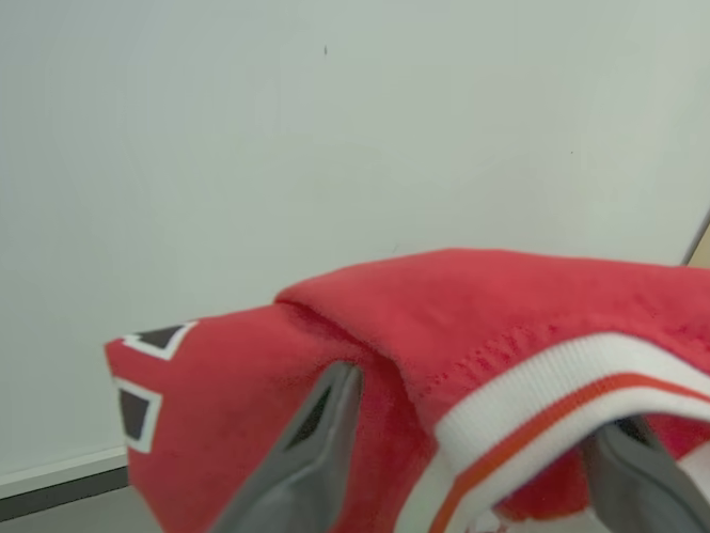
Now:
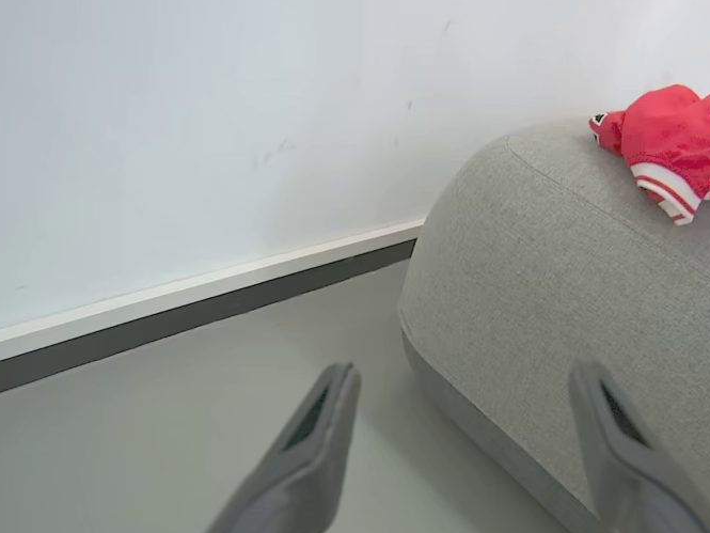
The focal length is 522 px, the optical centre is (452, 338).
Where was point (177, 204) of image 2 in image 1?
hidden
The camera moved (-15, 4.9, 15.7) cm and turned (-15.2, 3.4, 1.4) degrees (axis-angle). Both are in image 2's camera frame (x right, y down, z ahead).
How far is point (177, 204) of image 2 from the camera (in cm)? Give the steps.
In image 1: hidden, so can't triangulate
Estimated depth ≈ 50.4 cm
